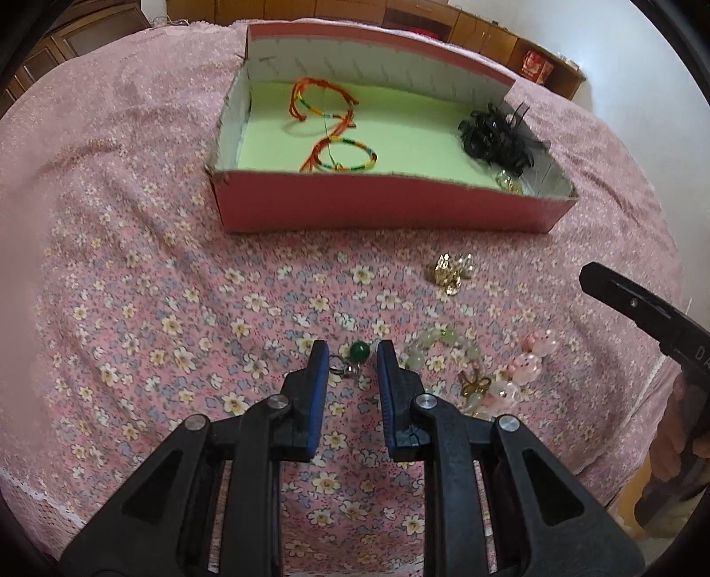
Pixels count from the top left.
Operator: Could you estimate how far the spot at <275, 434> is from the camera? Answer in a sentence.
Robot: Along the camera's viewing axis, the spot at <275, 434> is 67 millimeters out.
Operator: State how much farther from the camera the spot at <245, 243> is than the spot at <399, 413>. Answer in a sentence.
Robot: The depth gap between the spot at <399, 413> and the farther spot at <245, 243> is 67 millimeters.
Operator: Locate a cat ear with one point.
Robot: I'd need a view that shows the cat ear, and this one doesn't.
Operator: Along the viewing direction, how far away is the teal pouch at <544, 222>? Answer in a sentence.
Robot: I can't find the teal pouch in this picture.
Operator: distance camera the red box at <391, 208>
Answer in a sentence.
Robot: The red box at <391, 208> appears at a camera distance of 144 millimeters.
